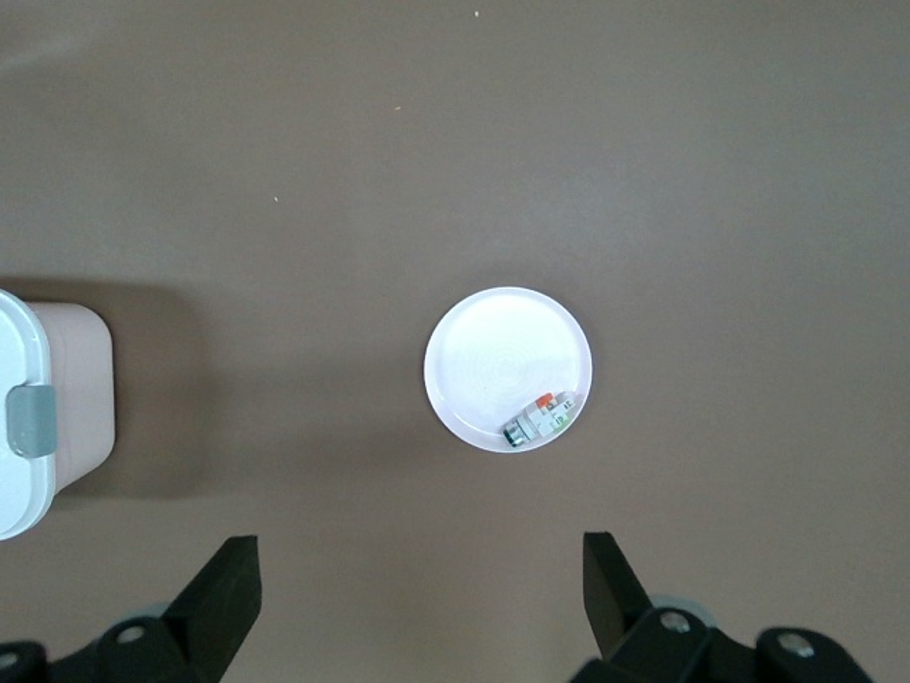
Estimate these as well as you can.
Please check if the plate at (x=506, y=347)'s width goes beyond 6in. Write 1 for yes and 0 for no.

1

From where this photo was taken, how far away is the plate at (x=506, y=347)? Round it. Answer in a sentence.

The image puts the plate at (x=506, y=347) at a depth of 24in.

